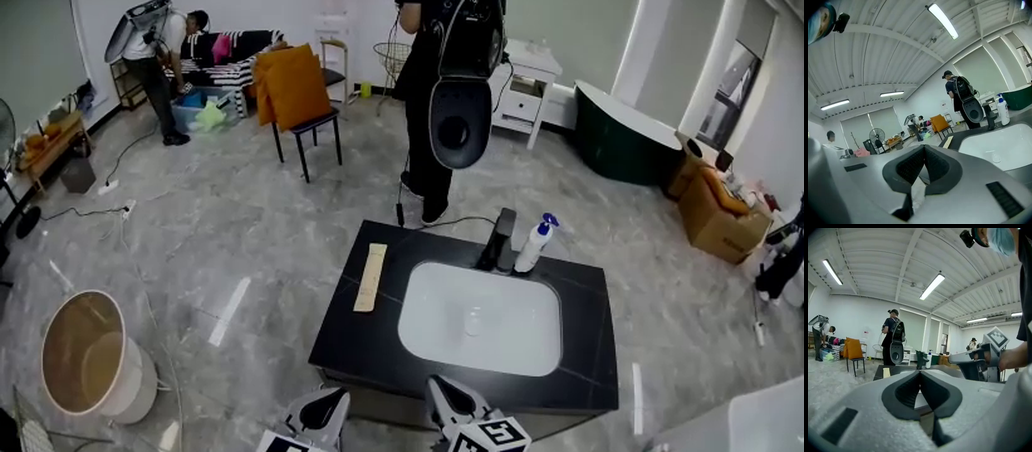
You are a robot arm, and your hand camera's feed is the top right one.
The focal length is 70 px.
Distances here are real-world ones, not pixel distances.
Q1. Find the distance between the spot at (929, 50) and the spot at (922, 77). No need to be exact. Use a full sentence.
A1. Going straight from the spot at (929, 50) to the spot at (922, 77) covers 6 feet.

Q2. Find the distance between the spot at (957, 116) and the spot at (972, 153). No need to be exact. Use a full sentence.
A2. Going straight from the spot at (957, 116) to the spot at (972, 153) covers 10 feet.

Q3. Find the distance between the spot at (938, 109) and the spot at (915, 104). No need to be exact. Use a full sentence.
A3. Going straight from the spot at (938, 109) to the spot at (915, 104) covers 6 feet.

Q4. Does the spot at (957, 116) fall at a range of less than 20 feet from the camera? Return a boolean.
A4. True

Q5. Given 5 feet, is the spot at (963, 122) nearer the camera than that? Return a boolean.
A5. False

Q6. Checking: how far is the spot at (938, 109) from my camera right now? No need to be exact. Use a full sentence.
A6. The spot at (938, 109) is at a depth of 11 feet.

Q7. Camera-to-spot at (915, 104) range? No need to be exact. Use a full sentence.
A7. The estimated depth of the spot at (915, 104) from the camera is 15 feet.

